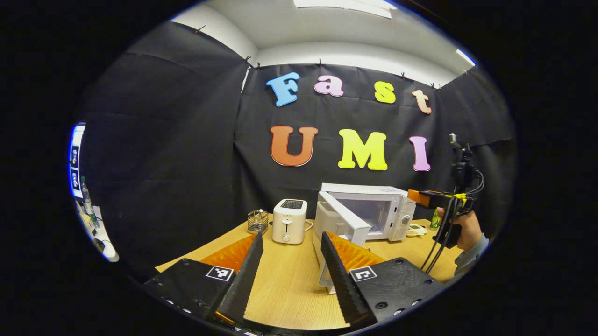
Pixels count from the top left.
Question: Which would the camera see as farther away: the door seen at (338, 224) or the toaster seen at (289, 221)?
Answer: The toaster.

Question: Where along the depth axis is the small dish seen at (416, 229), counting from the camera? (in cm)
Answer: 55.4 cm.

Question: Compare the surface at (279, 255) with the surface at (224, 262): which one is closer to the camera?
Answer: The surface at (224, 262).

